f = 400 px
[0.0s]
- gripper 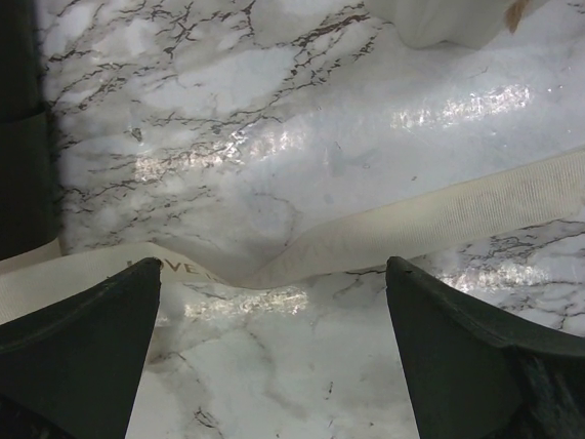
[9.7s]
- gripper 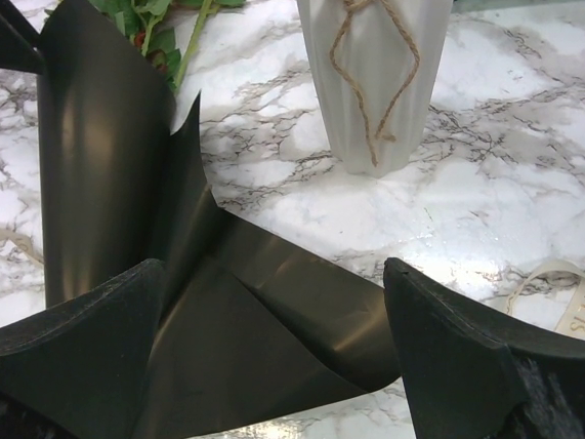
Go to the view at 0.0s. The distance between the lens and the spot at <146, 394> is 21.7cm.
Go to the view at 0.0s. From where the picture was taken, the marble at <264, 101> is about 18.4cm away.
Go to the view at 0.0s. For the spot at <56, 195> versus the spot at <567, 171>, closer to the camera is the spot at <567, 171>.
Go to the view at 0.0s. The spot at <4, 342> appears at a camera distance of 7.6cm.
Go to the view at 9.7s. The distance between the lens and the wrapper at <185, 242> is 34.3cm.
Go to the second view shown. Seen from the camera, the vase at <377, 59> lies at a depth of 19.6cm.
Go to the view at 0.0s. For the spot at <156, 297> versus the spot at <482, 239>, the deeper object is the spot at <482, 239>.
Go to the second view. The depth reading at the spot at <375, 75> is 20.7cm.
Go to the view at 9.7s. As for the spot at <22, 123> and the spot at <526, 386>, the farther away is the spot at <22, 123>.
